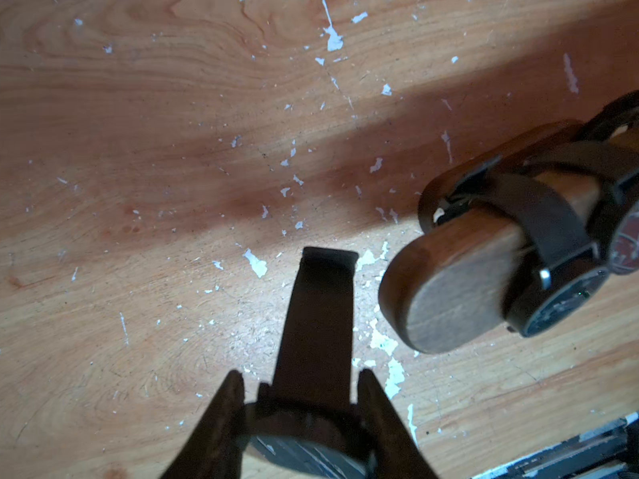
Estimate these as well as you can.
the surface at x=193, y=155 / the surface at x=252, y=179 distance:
3.7 cm
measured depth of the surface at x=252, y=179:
16.7 cm
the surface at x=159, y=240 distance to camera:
16.1 cm
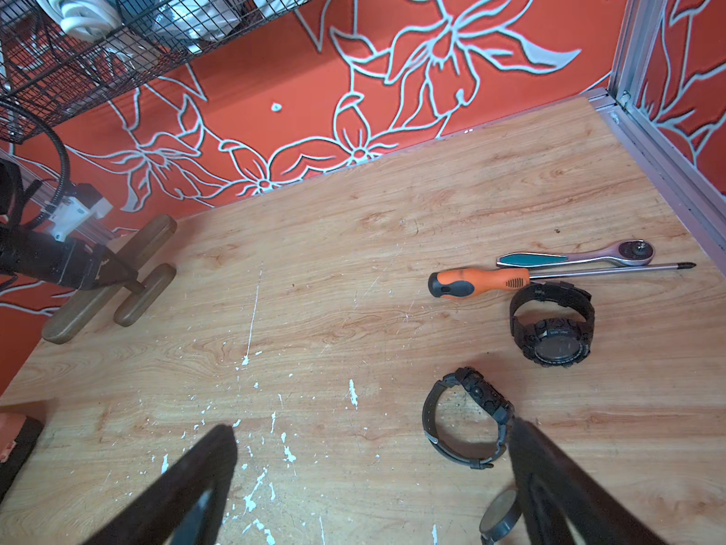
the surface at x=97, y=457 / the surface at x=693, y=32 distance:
93.5 cm
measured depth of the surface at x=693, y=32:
35.8 cm
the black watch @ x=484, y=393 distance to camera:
25.4 cm
